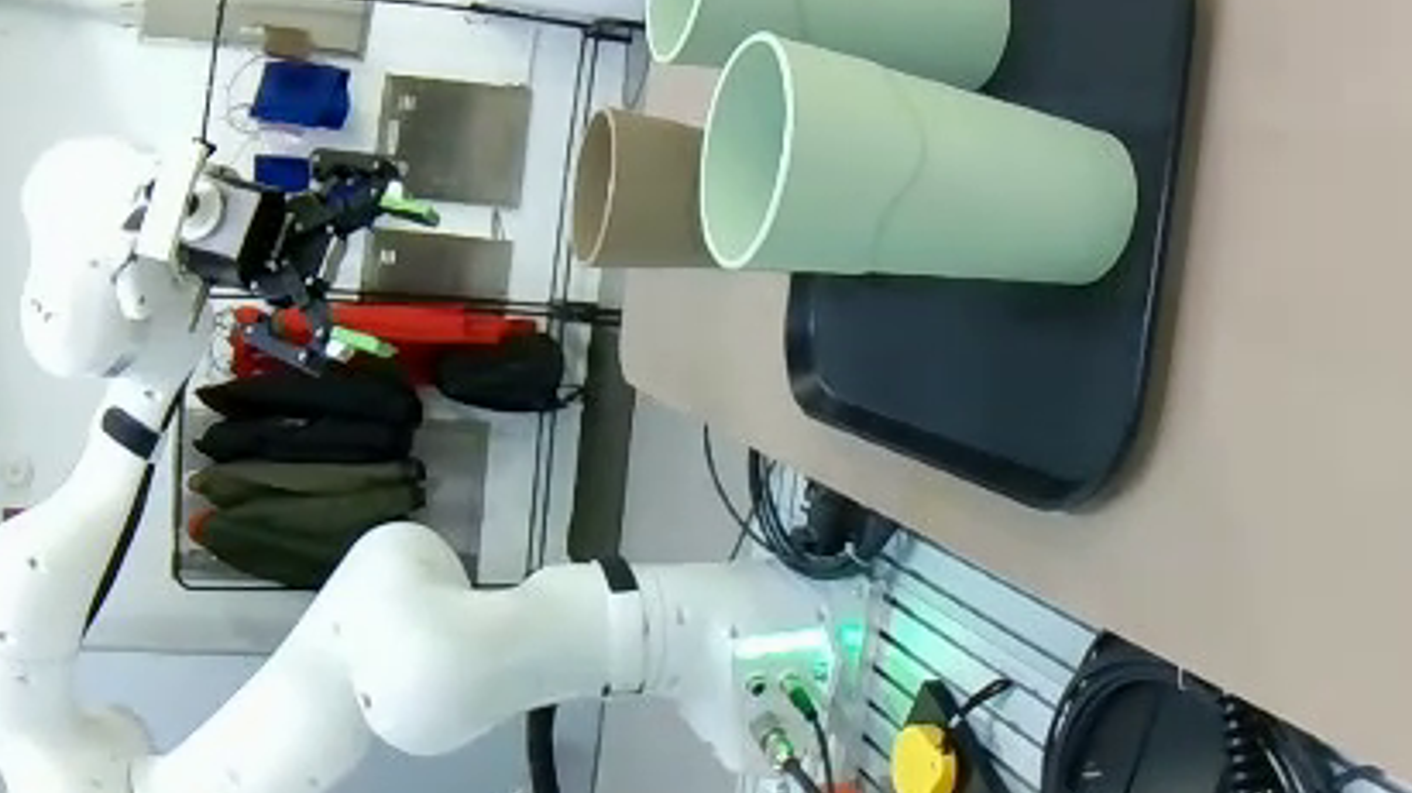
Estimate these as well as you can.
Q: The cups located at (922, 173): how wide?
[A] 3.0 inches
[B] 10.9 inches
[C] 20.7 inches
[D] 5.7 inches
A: [A]
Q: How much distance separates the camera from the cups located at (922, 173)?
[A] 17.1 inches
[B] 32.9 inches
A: [A]
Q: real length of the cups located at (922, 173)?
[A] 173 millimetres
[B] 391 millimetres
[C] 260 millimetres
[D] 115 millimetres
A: [A]
